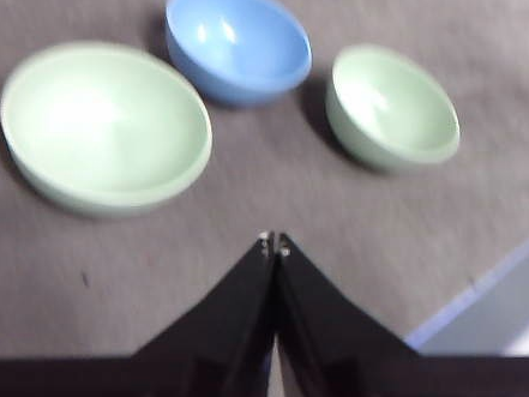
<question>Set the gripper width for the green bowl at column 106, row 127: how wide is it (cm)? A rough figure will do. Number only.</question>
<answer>14</answer>
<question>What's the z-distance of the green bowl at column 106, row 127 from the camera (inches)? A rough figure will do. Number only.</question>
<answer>17</answer>
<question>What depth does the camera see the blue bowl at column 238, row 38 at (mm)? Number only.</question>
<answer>544</answer>
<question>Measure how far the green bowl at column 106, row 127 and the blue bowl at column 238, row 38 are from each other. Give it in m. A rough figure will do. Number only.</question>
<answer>0.18</answer>
